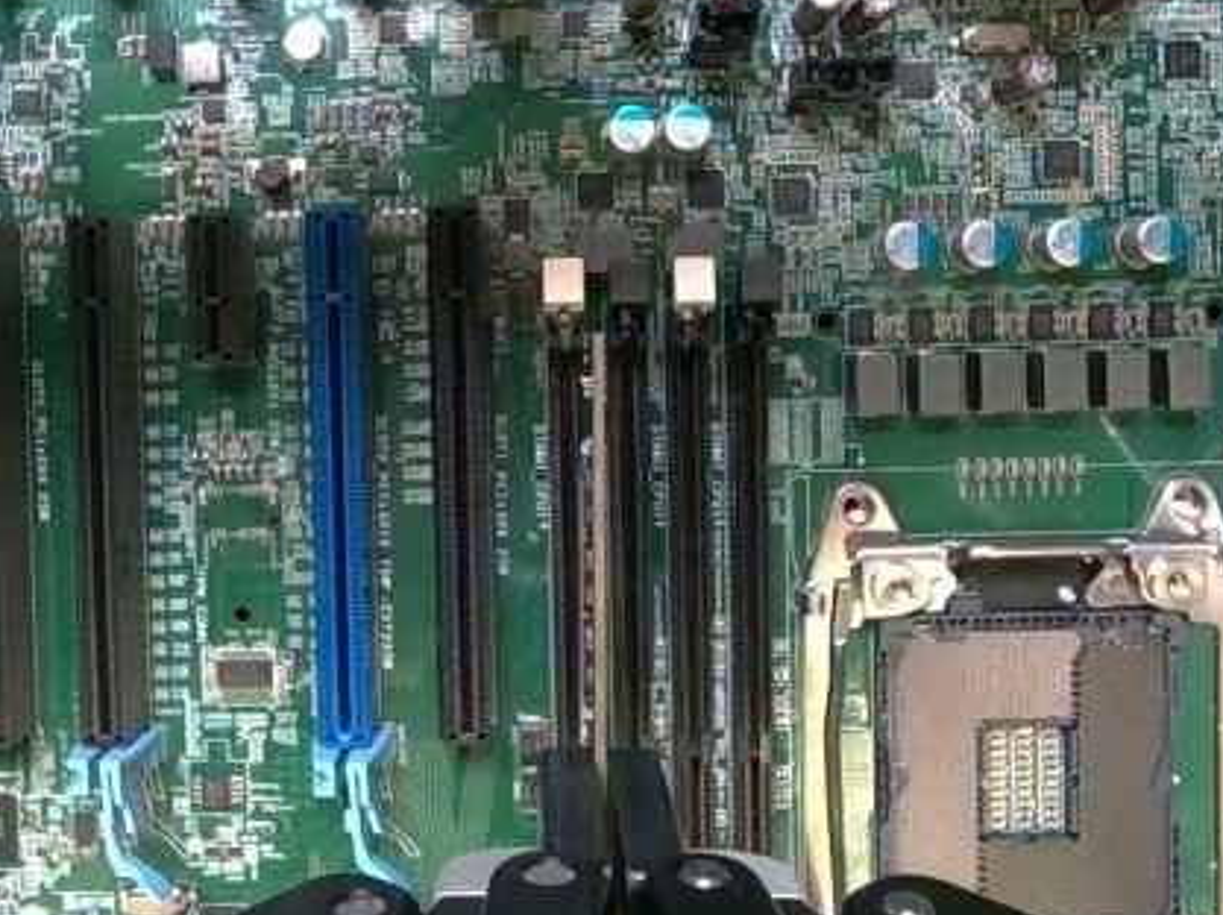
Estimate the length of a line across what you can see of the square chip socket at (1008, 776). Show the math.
Actual span ≈ 5.0 cm
Edge pixels: (878, 774), (1169, 779)
Apparent span = √((1169 − 878)² + (779 − 774)²) = 291 px
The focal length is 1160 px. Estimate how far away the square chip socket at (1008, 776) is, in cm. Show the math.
Distance from the camera = focal length × actual span ÷ apparent span = 1160 × 5.0 ÷ 291 = 19.9 cm
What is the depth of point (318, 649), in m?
0.196
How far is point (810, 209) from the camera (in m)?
0.198
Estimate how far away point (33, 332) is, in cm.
20.2
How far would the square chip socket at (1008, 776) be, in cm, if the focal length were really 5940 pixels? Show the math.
Distance from the camera = focal length × actual span ÷ apparent span = 5940 × 5.0 ÷ 291 = 102.1 cm
